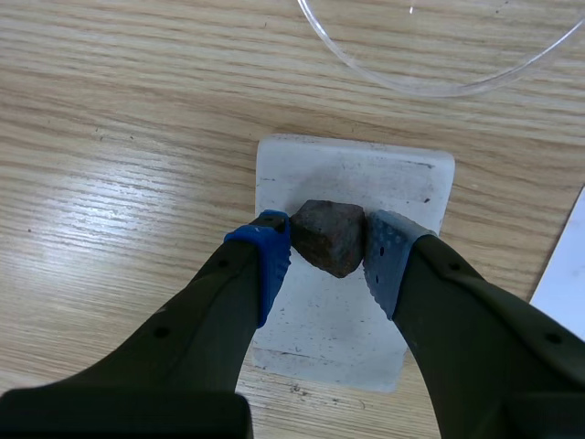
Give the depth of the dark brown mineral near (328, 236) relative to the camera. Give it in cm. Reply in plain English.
12.7 centimeters.

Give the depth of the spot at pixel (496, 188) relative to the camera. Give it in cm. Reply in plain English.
12.1 centimeters.

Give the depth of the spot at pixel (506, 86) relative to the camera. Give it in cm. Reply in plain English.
10.7 centimeters.

